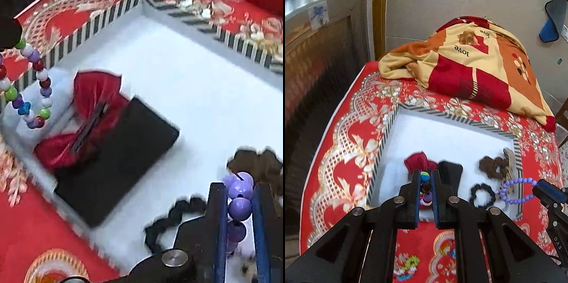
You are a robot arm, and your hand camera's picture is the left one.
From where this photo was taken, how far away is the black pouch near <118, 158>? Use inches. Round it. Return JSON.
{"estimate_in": 10}
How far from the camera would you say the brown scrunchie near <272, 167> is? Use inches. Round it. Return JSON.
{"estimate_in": 10}
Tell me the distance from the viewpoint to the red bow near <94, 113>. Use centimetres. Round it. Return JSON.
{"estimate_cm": 29}
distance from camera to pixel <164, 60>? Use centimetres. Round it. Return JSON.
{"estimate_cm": 34}
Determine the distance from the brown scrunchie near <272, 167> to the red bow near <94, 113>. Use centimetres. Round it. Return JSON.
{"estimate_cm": 16}
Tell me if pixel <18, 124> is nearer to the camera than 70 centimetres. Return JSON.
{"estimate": true}
